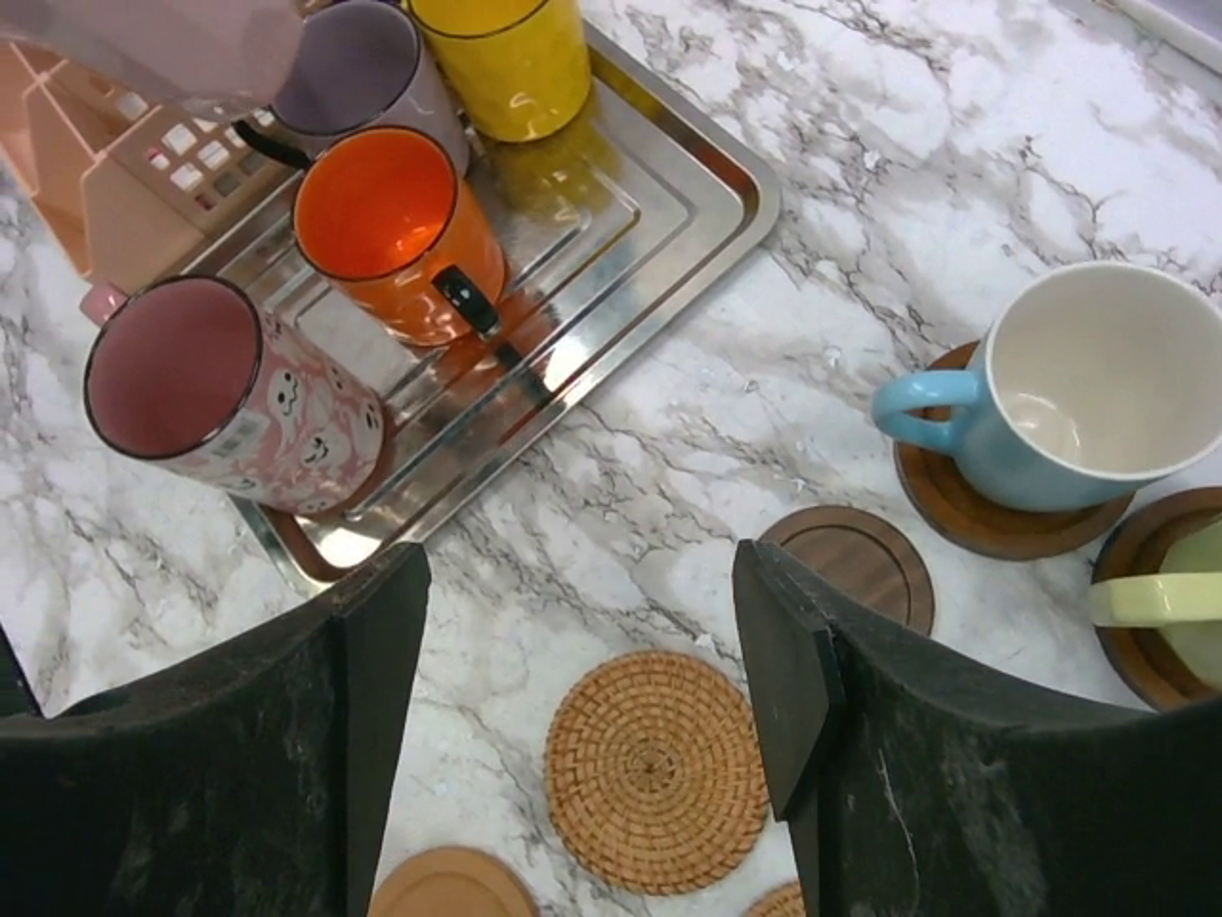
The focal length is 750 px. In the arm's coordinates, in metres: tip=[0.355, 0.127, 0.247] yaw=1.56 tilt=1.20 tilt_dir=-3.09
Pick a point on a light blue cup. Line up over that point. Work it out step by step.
Light blue cup: pixel (1083, 400)
Going straight down, the gripper lands at: (676, 644)
Offset right in the picture ~ 0.188 m
Offset up in the picture ~ 0.096 m
Picture right, in the arm's axes = (cos(yaw), sin(yaw)) = (cos(1.56), sin(1.56)) = (0.011, 1.000)
Picture up, in the arm's axes = (-sin(yaw), cos(yaw)) = (-1.000, 0.011)
Move = offset right * picture right + offset up * picture up = 0.188 * (0.011, 1.000) + 0.096 * (-1.000, 0.011) = (-0.094, 0.189) m
Goal = tip + move = (0.355, 0.127) + (-0.094, 0.189) = (0.261, 0.316) m
Length of the move = sqrt((-0.094)**2 + 0.189**2) = 0.211 m
Already lined up (within 0.02 m)? 0.211 >= 0.02, so no
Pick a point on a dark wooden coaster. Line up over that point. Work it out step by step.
Dark wooden coaster: pixel (860, 553)
Going straight down, the gripper lands at: (676, 644)
Offset right in the picture ~ 0.091 m
Offset up in the picture ~ 0.039 m
Picture right, in the arm's axes = (cos(yaw), sin(yaw)) = (cos(1.56), sin(1.56)) = (0.011, 1.000)
Picture up, in the arm's axes = (-sin(yaw), cos(yaw)) = (-1.000, 0.011)
Move = offset right * picture right + offset up * picture up = 0.091 * (0.011, 1.000) + 0.039 * (-1.000, 0.011) = (-0.038, 0.091) m
Goal = tip + move = (0.355, 0.127) + (-0.038, 0.091) = (0.317, 0.218) m
Length of the move = sqrt((-0.038)**2 + 0.091**2) = 0.099 m
Already lined up (within 0.02 m)? 0.099 >= 0.02, so no
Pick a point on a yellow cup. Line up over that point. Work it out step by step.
Yellow cup: pixel (510, 56)
Going straight down, the gripper lands at: (676, 644)
Offset right in the picture ~ -0.068 m
Offset up in the picture ~ 0.297 m
Picture right, in the arm's axes = (cos(yaw), sin(yaw)) = (cos(1.56), sin(1.56)) = (0.011, 1.000)
Picture up, in the arm's axes = (-sin(yaw), cos(yaw)) = (-1.000, 0.011)
Move = offset right * picture right + offset up * picture up = -0.068 * (0.011, 1.000) + 0.297 * (-1.000, 0.011) = (-0.298, -0.065) m
Goal = tip + move = (0.355, 0.127) + (-0.298, -0.065) = (0.057, 0.062) m
Length of the move = sqrt((-0.298)**2 + (-0.065)**2) = 0.305 m
Already lined up (within 0.02 m)? 0.305 >= 0.02, so no
